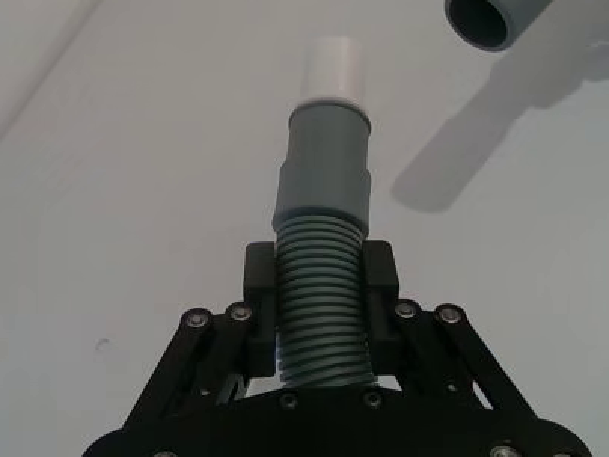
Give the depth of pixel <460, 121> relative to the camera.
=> approximately 25.7 cm
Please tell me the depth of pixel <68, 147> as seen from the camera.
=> approximately 36.3 cm
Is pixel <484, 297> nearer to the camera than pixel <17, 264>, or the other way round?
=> pixel <484, 297>
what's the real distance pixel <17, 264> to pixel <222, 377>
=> approximately 25.1 cm
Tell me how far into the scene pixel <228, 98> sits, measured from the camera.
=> approximately 32.7 cm
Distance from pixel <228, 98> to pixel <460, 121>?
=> approximately 13.3 cm
